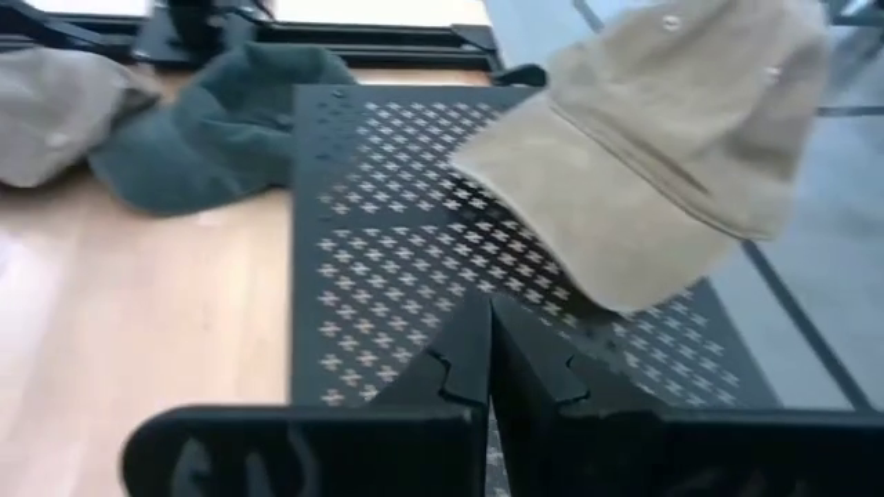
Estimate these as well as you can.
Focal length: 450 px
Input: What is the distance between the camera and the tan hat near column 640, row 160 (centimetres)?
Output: Its depth is about 26.0cm.
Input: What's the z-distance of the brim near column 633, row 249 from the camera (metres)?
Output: 0.246m, roughly.
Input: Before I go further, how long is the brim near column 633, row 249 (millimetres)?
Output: Around 149mm, longest side.
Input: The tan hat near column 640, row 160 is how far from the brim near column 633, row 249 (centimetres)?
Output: About 5.5cm apart.
